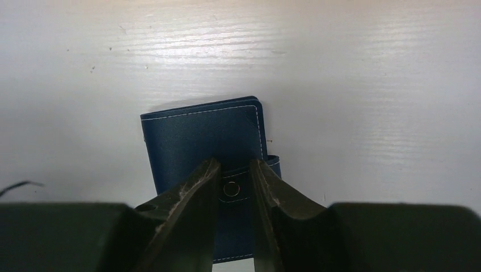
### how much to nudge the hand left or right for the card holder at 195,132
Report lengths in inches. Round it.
left 1

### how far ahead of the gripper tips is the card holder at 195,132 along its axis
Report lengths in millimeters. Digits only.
15

